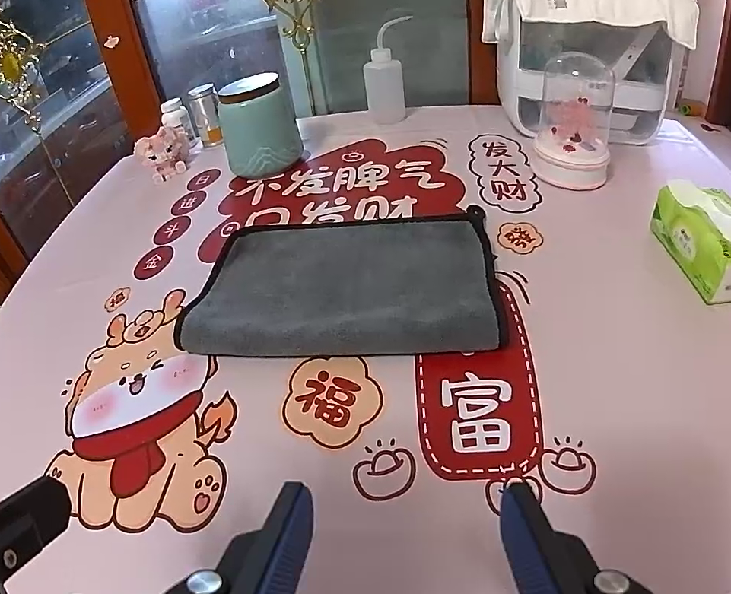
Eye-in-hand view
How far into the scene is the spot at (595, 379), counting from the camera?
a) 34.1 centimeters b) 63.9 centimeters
a
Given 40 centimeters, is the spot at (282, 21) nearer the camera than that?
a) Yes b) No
b
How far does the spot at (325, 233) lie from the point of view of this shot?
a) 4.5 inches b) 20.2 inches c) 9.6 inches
b
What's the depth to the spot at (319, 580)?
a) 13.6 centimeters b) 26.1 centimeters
b
